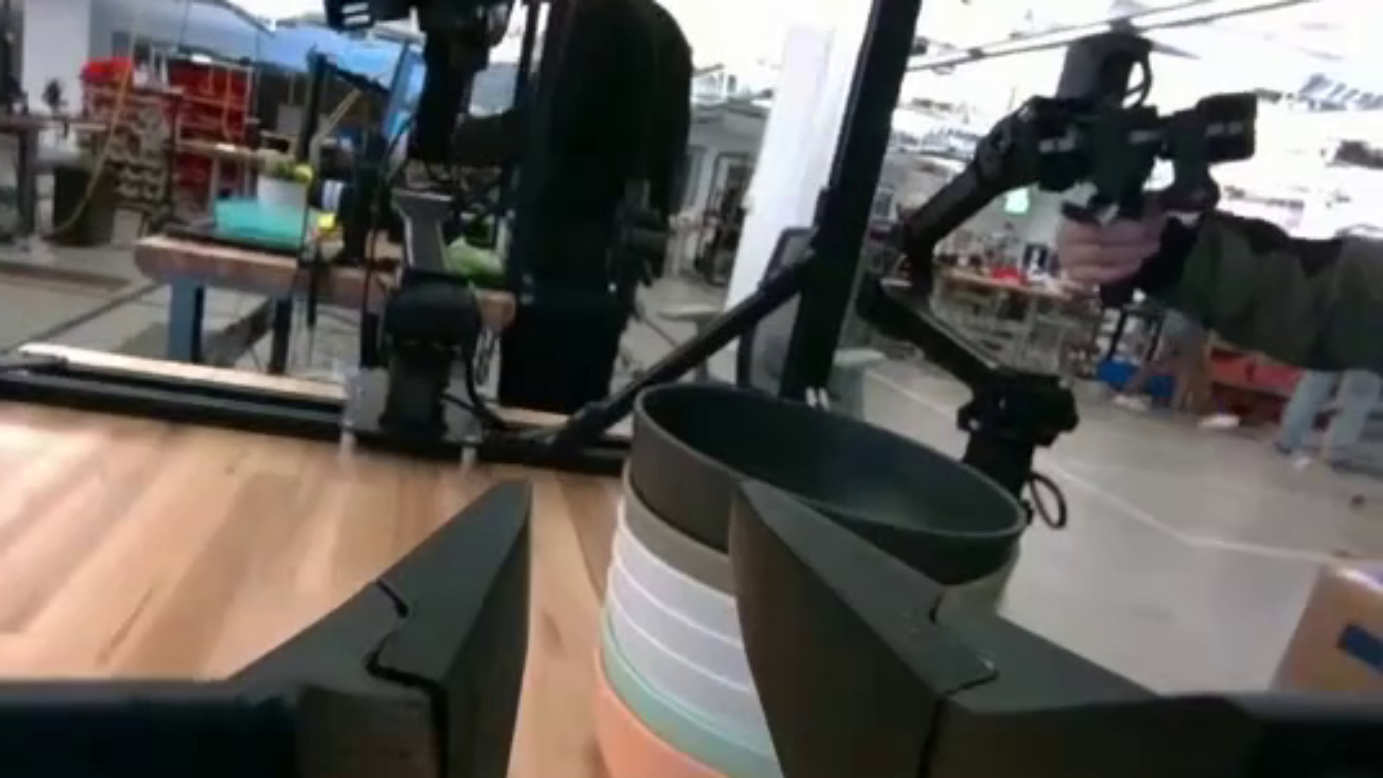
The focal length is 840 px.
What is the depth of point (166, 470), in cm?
62.7
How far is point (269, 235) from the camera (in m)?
1.98
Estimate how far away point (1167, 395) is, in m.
5.03
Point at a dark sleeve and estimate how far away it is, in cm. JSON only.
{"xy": [1288, 294], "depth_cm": 80.3}
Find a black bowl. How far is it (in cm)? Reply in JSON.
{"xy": [722, 436], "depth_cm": 38.2}
